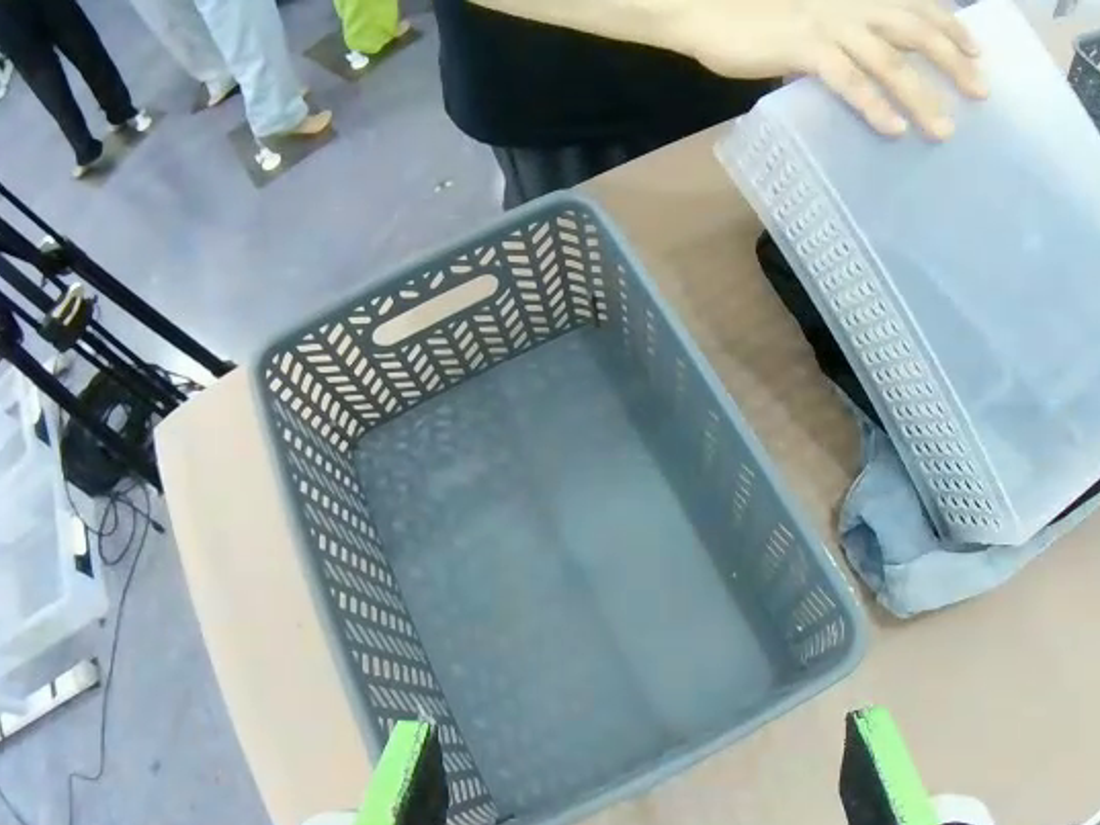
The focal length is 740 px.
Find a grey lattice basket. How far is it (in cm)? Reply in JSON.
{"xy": [566, 561], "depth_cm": 45.5}
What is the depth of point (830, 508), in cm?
45.7
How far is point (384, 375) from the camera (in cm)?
46.0
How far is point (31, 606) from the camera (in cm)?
143.1
